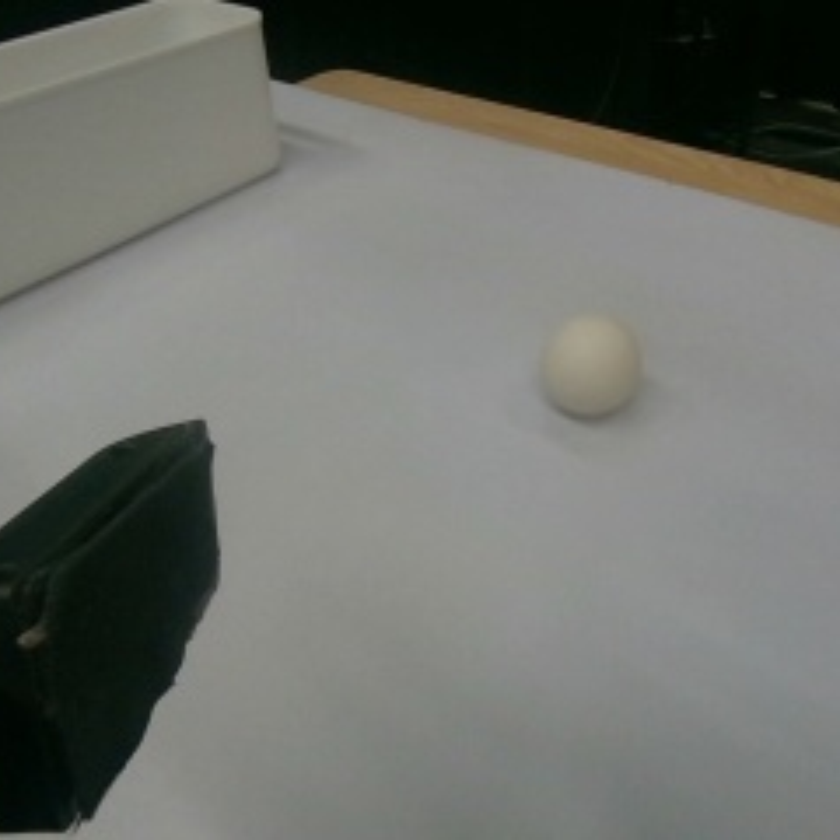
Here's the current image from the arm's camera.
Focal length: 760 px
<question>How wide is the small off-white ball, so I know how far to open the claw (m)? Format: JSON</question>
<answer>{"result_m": 0.036}</answer>
